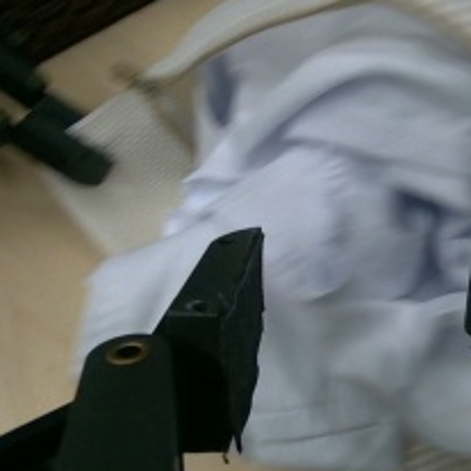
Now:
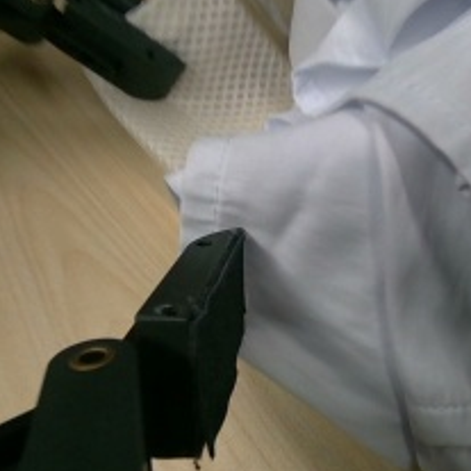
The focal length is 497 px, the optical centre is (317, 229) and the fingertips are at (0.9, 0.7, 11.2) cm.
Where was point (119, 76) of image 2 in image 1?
[65, 169]
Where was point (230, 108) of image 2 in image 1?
[150, 194]
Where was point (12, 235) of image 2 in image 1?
out of view
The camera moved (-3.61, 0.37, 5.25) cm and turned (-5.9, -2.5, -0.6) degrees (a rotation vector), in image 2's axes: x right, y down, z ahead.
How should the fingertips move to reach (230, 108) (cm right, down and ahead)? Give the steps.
Same point in image 1: (150, 194)
Lens distortion: small
With the camera's turn undone = (150, 194) rotated by (5.9, 2.5, 0.6) degrees = (173, 141)
Disparity in x = 173 - 230 = -57 px
Pixels from centre = 173 - 317 = -144 px
Depth = (focal length * move right - pixels from centre * move ahead) / disparity = (497 * (-3.61) - (-144) * 5.25) / (-57) = (-1794.17 - (-756)) / (-57) = -1038.17 / (-57) = 18.2 cm
Right of the camera = (x - centre x) * depth / focal length = (230 - 317) * 18.2 / 497 = -3.2 cm
Down from the camera = (y - centre y) * depth / focal length = (108 - 229) * 18.2 / 497 = -4.4 cm
From the fingertips = (right, down, depth) - fingertips = (-3.2, -4.4, 18.2) - (0.9, 0.7, 11.2) = (-4.1, -5.1, 7.0) cm
Between the fingers? no
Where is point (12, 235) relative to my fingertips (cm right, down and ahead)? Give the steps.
Same point in image 1: out of view, so can't triangulate
Depth by eye ~ 18.7 cm
Right of the camera = (x - centre x) * depth / focal length = (12 - 317) * 18.7 / 497 = -11.5 cm
Down from the camera = (y - centre y) * depth / focal length = (235 - 229) * 18.7 / 497 = 0.2 cm
From the fingertips = (right, down, depth) - fingertips = (-11.5, 0.2, 18.7) - (0.9, 0.7, 11.2) = (-12.4, -0.5, 7.5) cm
Between the fingers? no
